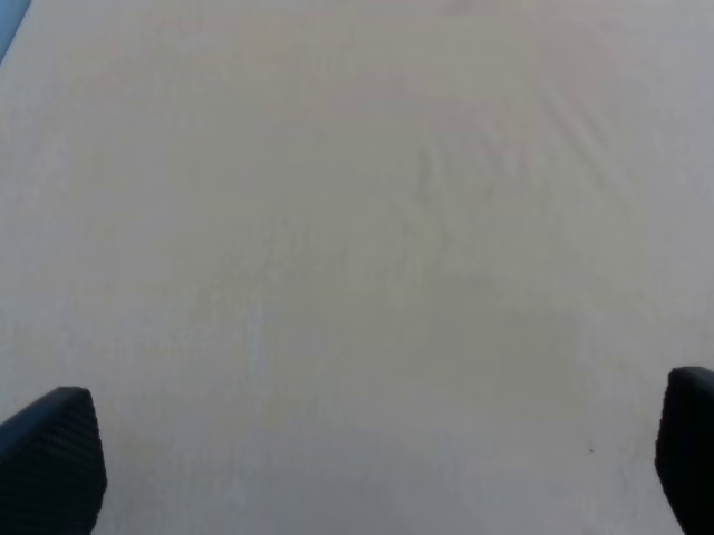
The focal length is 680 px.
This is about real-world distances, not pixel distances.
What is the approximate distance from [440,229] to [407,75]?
0.472 ft

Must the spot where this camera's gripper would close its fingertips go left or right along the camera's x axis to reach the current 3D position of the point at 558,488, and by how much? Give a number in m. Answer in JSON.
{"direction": "right", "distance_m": 0.099}

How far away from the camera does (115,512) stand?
336mm

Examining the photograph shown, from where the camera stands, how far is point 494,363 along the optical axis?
0.392 meters

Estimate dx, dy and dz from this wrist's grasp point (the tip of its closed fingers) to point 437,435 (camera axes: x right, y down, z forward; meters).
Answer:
(0.038, 0.062, 0.248)

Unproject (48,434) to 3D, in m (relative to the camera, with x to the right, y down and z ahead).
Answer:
(-0.046, 0.024, 0.102)

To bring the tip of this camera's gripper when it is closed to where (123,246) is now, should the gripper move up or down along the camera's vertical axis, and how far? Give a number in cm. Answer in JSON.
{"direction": "up", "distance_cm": 4.2}

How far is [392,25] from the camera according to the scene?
0.547 meters

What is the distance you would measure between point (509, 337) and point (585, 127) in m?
0.189

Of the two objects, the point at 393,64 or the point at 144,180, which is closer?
the point at 144,180

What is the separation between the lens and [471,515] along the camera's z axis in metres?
0.347

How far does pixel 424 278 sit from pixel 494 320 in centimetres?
5.0

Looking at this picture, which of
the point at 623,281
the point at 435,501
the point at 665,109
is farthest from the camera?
the point at 665,109

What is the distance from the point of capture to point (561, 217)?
453 mm

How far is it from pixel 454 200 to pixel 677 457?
0.350 m

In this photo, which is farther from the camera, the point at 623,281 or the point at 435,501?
the point at 623,281

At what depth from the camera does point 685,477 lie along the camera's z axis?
11.2 cm

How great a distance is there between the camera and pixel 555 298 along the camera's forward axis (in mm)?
419

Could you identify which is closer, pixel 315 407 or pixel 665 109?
pixel 315 407

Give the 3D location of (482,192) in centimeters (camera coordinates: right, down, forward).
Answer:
(8.3, -5.2, 46.1)

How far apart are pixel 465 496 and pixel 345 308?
0.411 feet

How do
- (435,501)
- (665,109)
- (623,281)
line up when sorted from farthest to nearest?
(665,109) → (623,281) → (435,501)

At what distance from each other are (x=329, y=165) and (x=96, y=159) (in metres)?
0.154

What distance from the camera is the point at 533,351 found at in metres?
0.398

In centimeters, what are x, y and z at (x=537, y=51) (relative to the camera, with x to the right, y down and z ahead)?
(13.9, -17.2, 54.1)

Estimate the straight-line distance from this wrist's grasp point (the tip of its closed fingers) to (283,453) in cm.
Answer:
25.1

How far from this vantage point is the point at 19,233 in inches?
16.49
